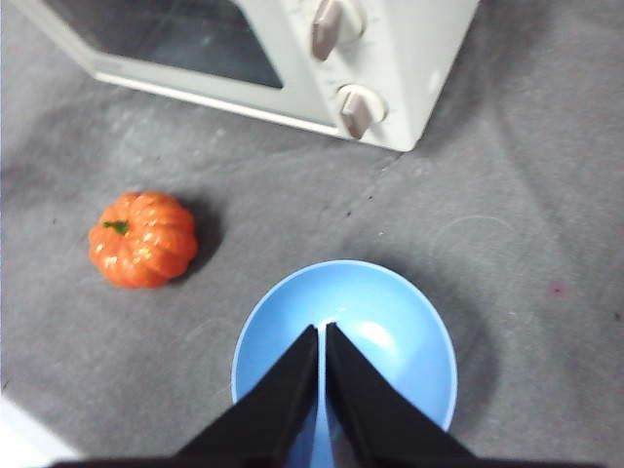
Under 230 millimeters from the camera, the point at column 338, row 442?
Yes
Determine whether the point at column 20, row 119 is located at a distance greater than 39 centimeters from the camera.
Yes
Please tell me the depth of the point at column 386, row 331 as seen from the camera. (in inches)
12.2 inches
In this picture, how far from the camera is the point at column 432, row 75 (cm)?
31.6 centimeters
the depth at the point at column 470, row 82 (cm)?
37.6 centimeters
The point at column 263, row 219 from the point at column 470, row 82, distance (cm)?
21.2 centimeters
